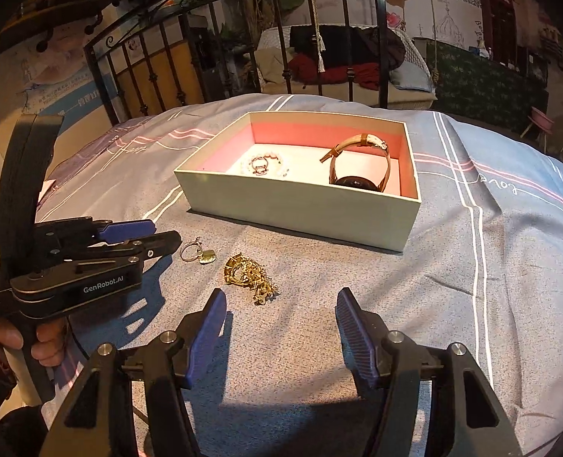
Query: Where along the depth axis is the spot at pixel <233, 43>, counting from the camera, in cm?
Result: Maybe 157.4 centimetres.
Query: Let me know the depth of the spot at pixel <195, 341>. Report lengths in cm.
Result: The camera is 6.9 centimetres from the spot at pixel <195, 341>.
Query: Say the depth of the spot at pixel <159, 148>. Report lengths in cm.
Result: Approximately 33.8 centimetres.
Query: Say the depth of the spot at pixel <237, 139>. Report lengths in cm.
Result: About 26.4 centimetres.
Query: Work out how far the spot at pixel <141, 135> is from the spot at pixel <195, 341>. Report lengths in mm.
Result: It comes to 540 millimetres.
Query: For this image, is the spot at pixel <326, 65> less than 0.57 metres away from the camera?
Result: no
